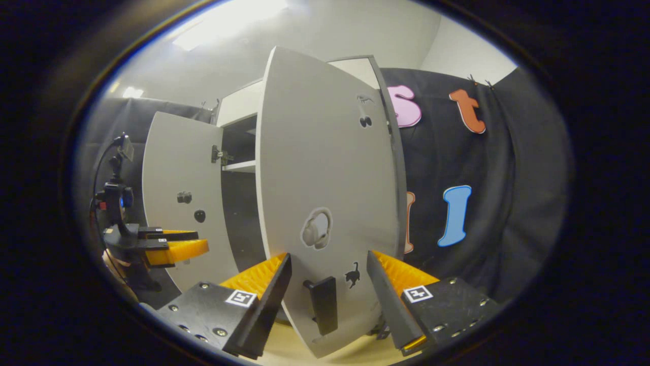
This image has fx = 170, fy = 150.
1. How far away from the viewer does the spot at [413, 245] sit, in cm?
59.5 cm
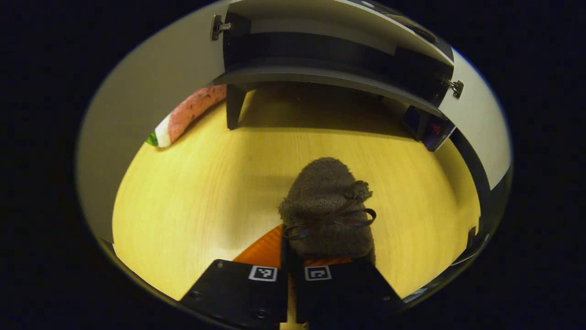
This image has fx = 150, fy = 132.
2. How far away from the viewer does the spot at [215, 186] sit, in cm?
19.7 cm
